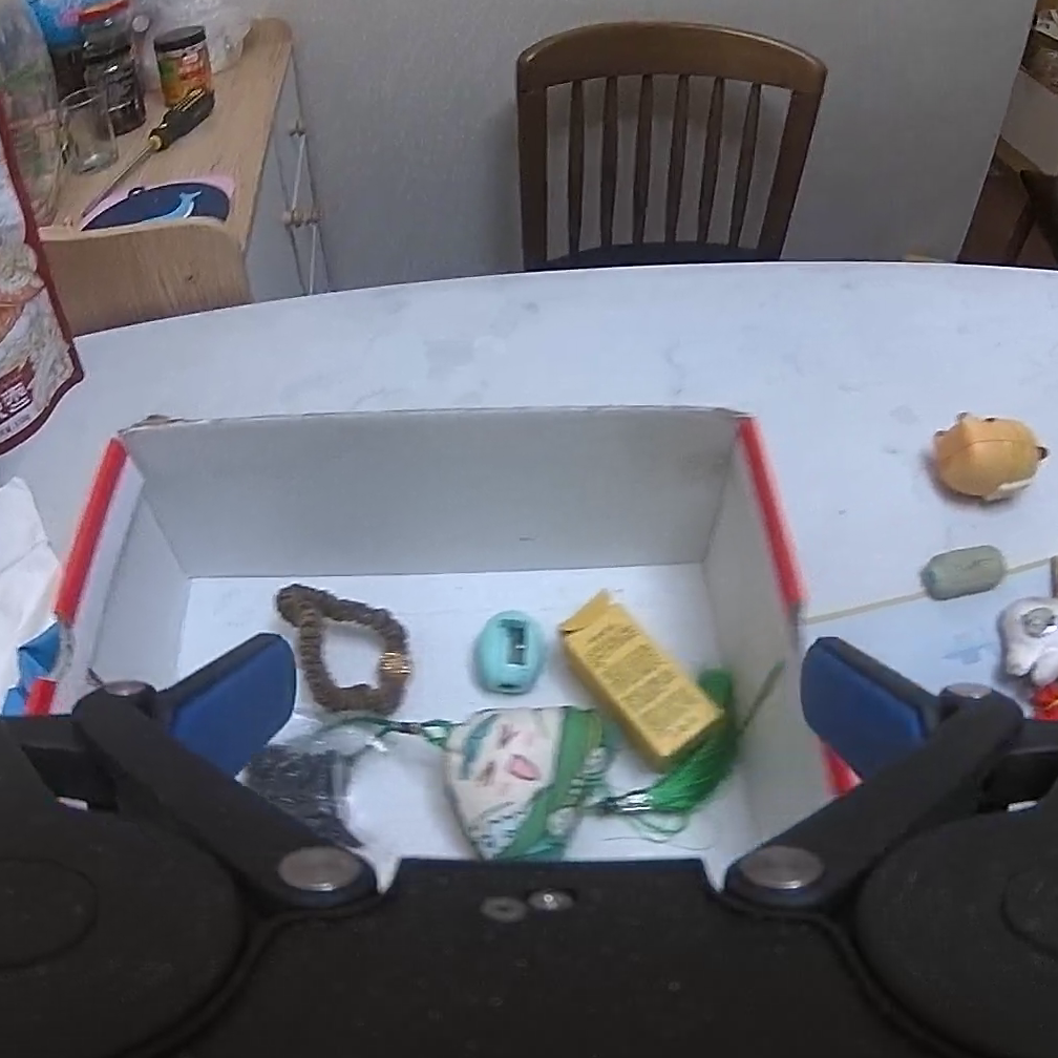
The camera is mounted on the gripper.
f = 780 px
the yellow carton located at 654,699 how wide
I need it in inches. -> roughly 1.3 in
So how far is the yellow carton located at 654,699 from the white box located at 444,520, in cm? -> roughly 11.6 cm
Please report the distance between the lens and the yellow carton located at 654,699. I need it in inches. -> roughly 11.3 in
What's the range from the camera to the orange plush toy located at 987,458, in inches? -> roughly 14.7 in
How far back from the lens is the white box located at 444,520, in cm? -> roughly 33.1 cm
